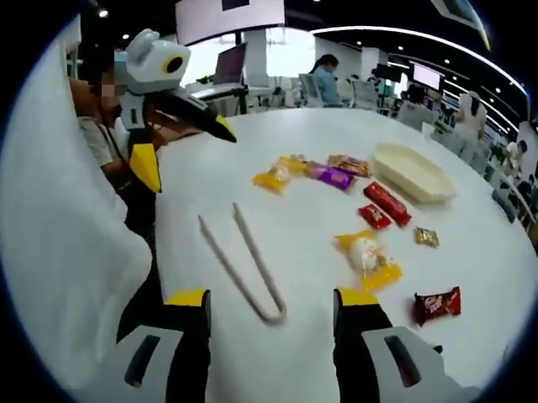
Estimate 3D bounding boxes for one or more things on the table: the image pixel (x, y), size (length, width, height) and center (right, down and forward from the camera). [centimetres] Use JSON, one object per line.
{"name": "yellow snack package", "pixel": [376, 269], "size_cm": [6.9, 4.8, 1.9], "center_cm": [10.2, 5.5, 15.1]}

